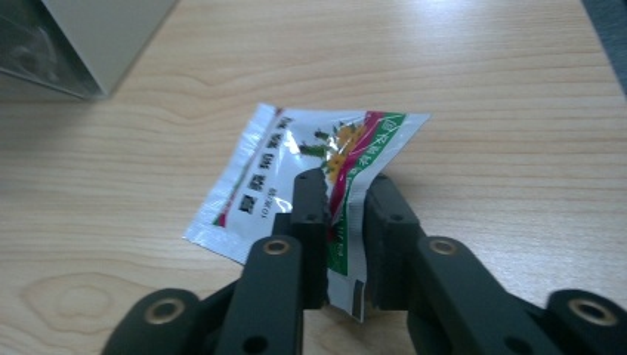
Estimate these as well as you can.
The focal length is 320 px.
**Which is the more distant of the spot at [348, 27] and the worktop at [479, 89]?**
the spot at [348, 27]

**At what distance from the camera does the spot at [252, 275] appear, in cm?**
6 cm

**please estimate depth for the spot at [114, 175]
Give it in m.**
0.16 m

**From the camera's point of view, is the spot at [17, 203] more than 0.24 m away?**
nope

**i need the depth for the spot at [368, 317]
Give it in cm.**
10 cm

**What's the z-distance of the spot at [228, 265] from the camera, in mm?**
125 mm

